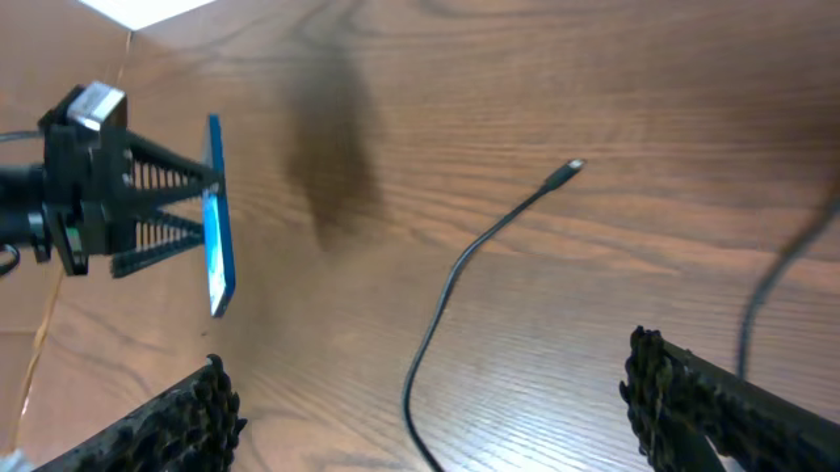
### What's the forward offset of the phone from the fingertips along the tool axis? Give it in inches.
8.9 in.

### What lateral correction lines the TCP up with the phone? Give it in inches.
Left: 6.0 in.

